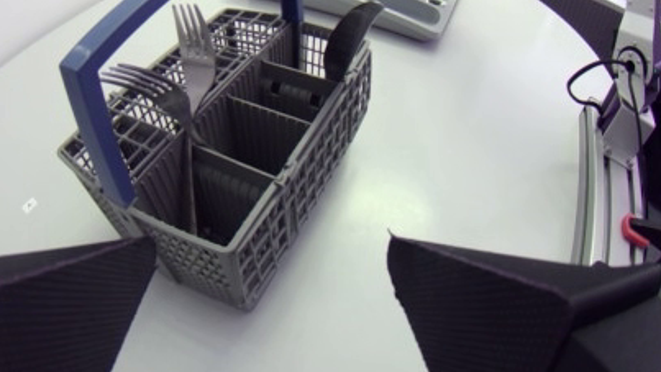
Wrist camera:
Farther one, point (442, 54) or point (335, 76)? Point (442, 54).
Looking at this photo, what's the depth of point (13, 186) in inches? 12.2 inches.
how far away is point (28, 176) from the camera in this shot
In inches, please. 12.7 inches.
How do point (209, 272) and point (41, 158) compare, which is closer to the camera? Point (209, 272).
Based on this photo, what's the distance between point (212, 343) and point (28, 176) in inches? 11.5 inches.
Is point (212, 343) less than 5 inches from the camera? Answer yes or no. No.
